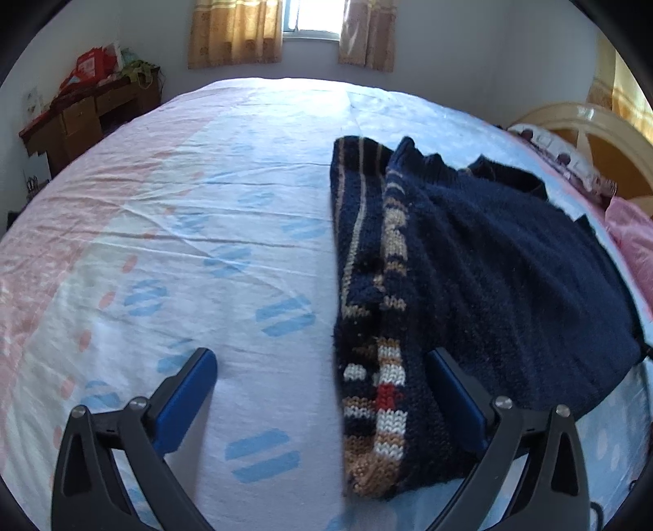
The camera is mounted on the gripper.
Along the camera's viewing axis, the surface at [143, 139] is 29 centimetres out.
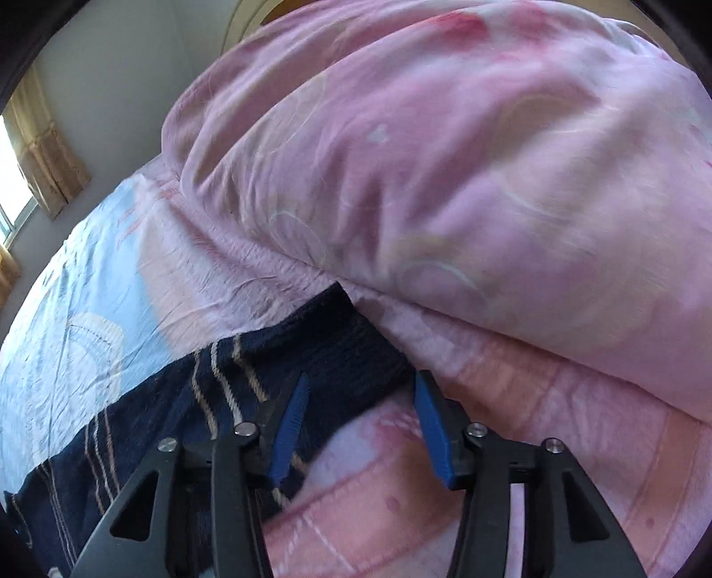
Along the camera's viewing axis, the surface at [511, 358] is 12 centimetres out.
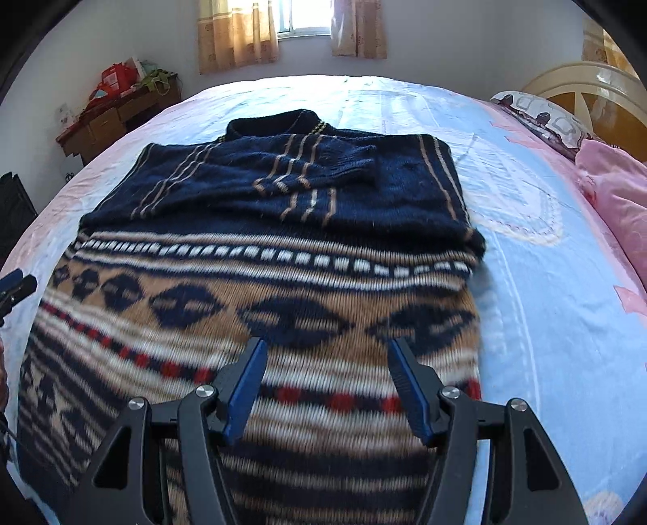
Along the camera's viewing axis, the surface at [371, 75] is 143 centimetres out.
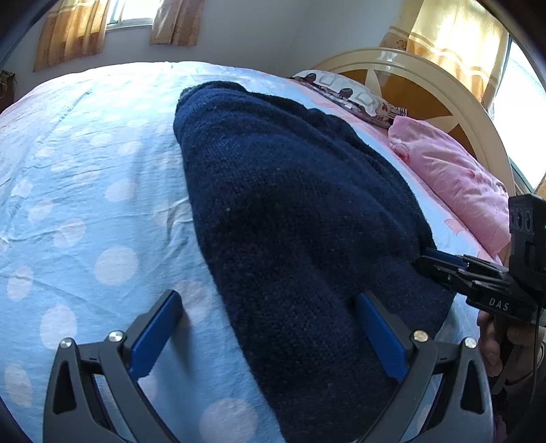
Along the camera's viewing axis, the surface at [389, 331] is 7 centimetres out.
